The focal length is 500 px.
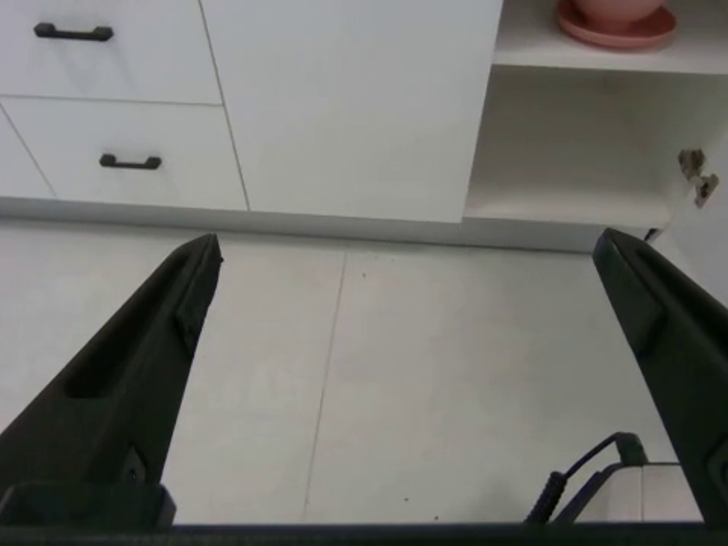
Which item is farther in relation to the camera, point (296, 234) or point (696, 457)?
point (296, 234)

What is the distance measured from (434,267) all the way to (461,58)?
39.4cm

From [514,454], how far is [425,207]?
0.42 meters

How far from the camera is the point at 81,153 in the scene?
834 millimetres

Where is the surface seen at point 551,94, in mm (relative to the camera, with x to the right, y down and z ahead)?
(418, -396, 1092)

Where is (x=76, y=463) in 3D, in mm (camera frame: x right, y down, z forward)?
(-42, 28, 72)

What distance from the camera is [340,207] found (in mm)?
866

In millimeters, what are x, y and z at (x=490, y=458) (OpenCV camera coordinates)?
(183, 267, 700)

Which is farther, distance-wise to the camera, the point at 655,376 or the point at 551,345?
the point at 551,345

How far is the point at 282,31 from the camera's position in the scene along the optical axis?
0.65 m

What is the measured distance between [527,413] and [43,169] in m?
0.90

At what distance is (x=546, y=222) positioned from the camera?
85.5 cm

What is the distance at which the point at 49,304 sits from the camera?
89.4 cm

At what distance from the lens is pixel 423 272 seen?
930 millimetres

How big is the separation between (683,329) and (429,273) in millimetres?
838

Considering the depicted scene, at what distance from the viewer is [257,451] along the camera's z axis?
0.71m

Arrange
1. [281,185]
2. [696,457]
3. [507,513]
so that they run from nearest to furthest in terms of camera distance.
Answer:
[696,457] → [507,513] → [281,185]

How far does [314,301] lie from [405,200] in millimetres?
240

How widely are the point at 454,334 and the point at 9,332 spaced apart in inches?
29.84

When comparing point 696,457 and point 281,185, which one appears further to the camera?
point 281,185

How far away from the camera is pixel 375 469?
2.278ft

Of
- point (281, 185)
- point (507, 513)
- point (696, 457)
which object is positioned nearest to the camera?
point (696, 457)

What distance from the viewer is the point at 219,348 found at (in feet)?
2.73
